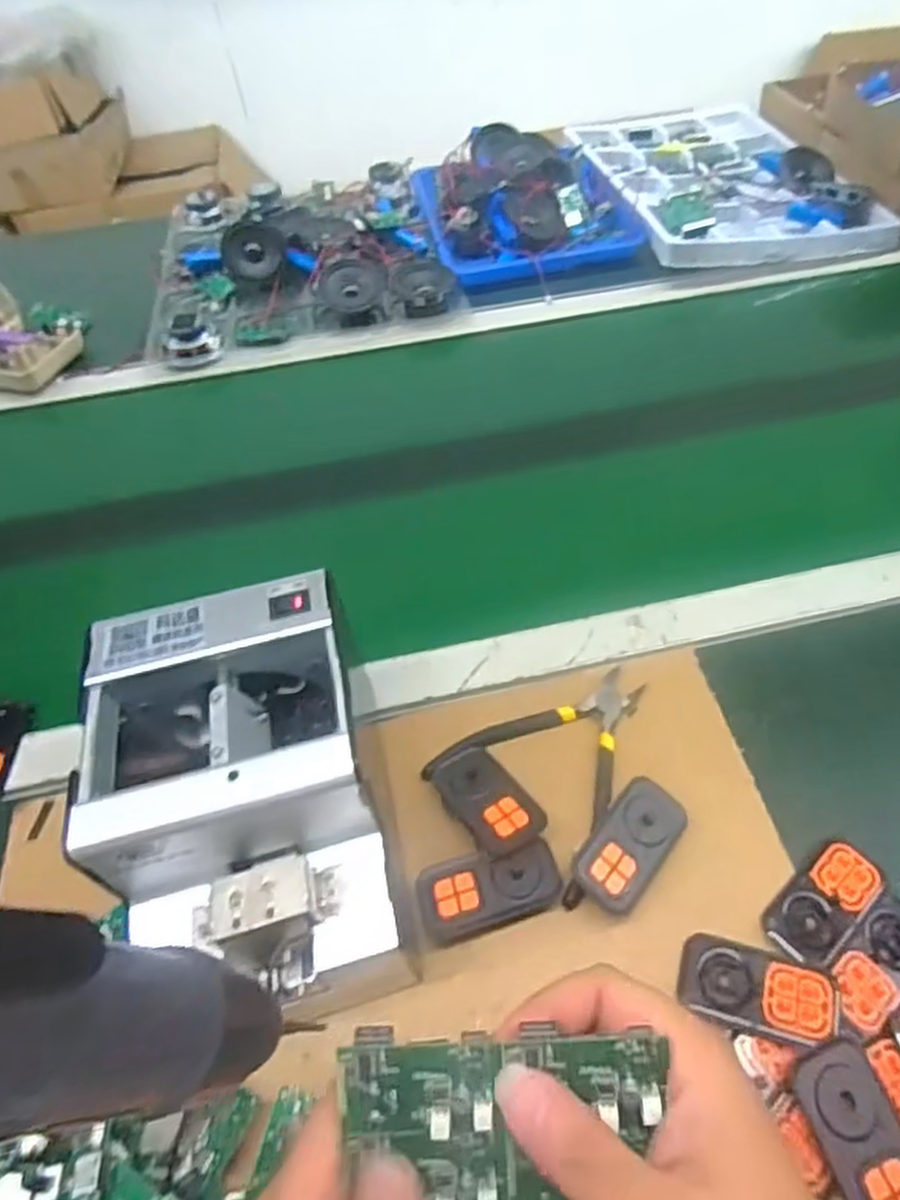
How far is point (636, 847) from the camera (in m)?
0.41
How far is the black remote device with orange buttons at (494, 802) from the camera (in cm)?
44.3
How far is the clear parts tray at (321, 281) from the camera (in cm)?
93.1
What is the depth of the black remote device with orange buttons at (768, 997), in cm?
37.4
